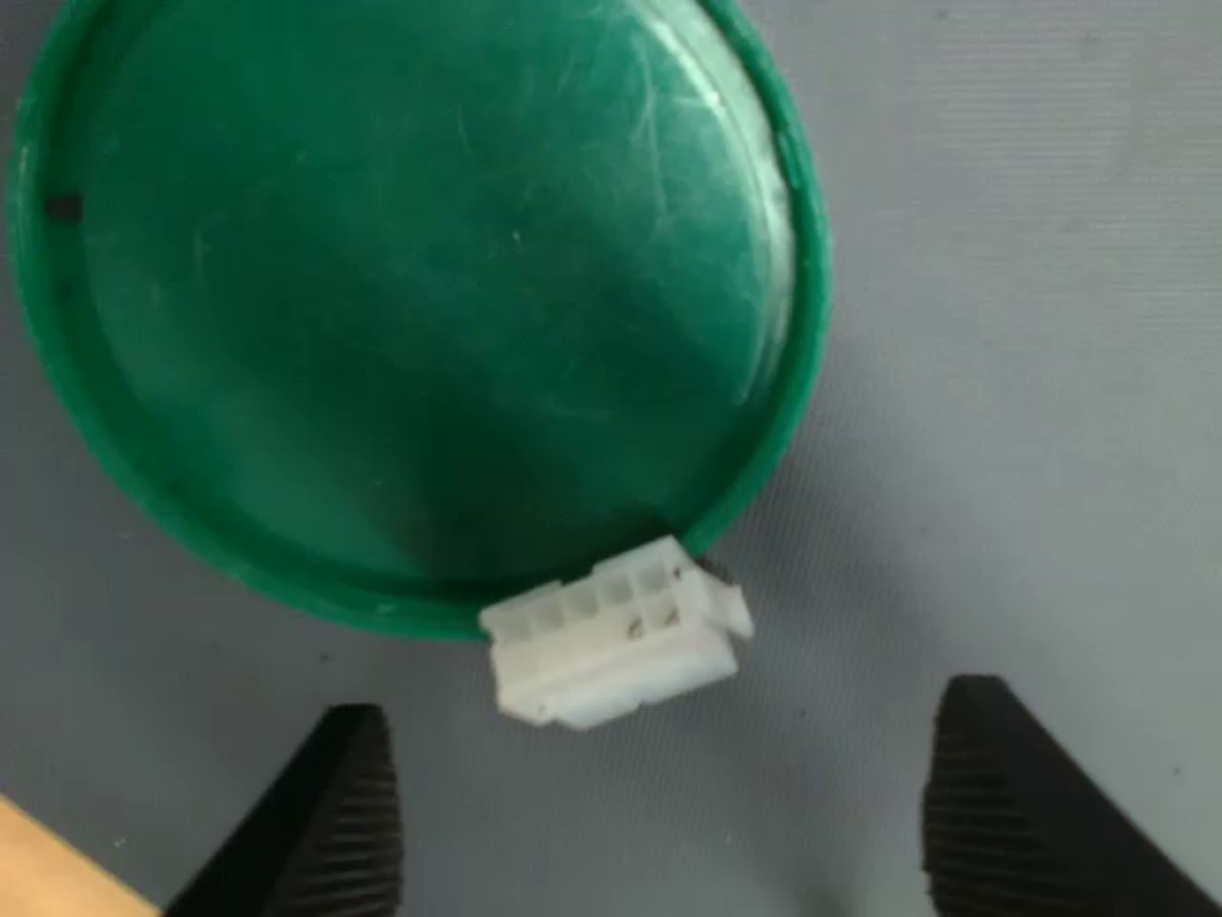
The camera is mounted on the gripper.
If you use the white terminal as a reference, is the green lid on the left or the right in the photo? left
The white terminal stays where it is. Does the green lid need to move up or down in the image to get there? down
